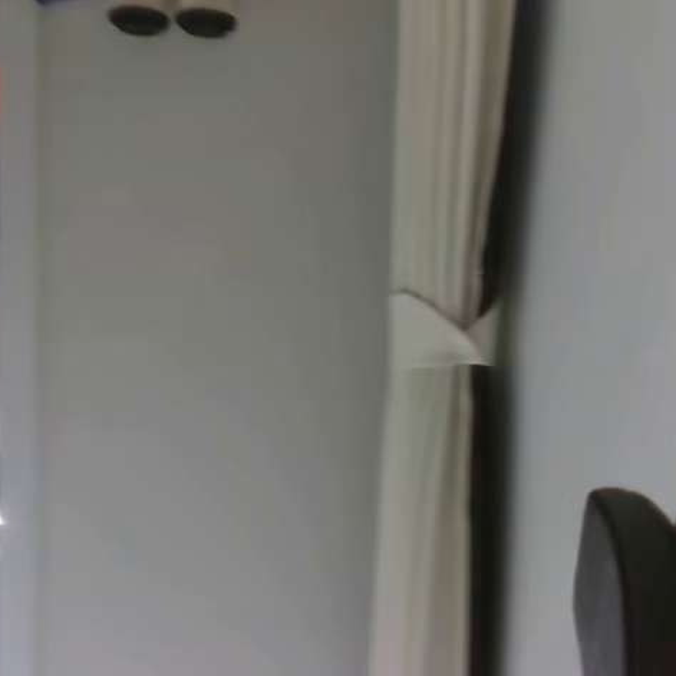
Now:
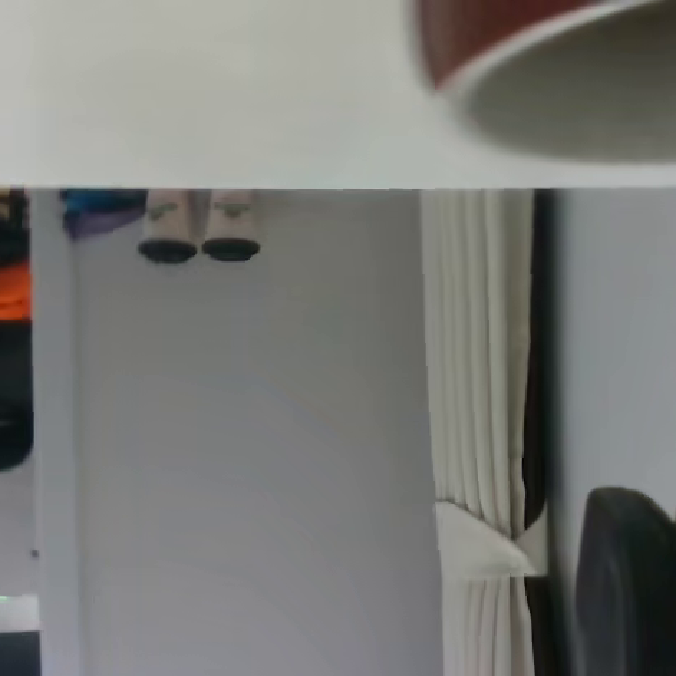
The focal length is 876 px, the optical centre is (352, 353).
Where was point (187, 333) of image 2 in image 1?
[155, 113]
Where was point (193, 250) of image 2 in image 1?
[165, 20]
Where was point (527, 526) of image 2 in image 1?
[480, 315]
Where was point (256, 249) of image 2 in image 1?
[232, 23]
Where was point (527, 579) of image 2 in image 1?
[473, 367]
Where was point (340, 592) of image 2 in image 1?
[295, 382]
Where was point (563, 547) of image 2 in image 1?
[514, 340]
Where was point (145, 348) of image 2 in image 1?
[111, 125]
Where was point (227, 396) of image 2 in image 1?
[193, 183]
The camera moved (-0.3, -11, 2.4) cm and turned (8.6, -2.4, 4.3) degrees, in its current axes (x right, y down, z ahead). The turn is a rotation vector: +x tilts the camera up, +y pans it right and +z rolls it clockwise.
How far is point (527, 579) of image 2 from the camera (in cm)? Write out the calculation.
Match in image 1: (473, 367)
Lens distortion: small
Corrected for the turn = (473, 367) rotated by (-8.6, 2.4, -4.3) degrees = (518, 490)
Shift in y = 490 - 579 = -89 px
Pixels from centre = 490 - 353 = 137 px
Depth = (focal length × move down - pixels from centre × move ahead) / shift = (876 × (-11) - 137 × 2.4) / (-89) = (-9636 - 328.8) / (-89) = -9964.8 / (-89) = 112.0 cm
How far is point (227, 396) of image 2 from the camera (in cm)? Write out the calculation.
Match in image 1: (193, 183)
Lens distortion: small
Corrected for the turn = (193, 183) rotated by (-8.6, 2.4, -4.3) degrees = (226, 328)
Shift in y = 328 - 396 = -68 px
Pixels from centre = 328 - 353 = -25 px
Depth = (focal length × move down - pixels from centre × move ahead) / shift = (876 × (-11) - (-25) × 2.4) / (-68) = (-9636 - (-60)) / (-68) = -9576 / (-68) = 140.8 cm
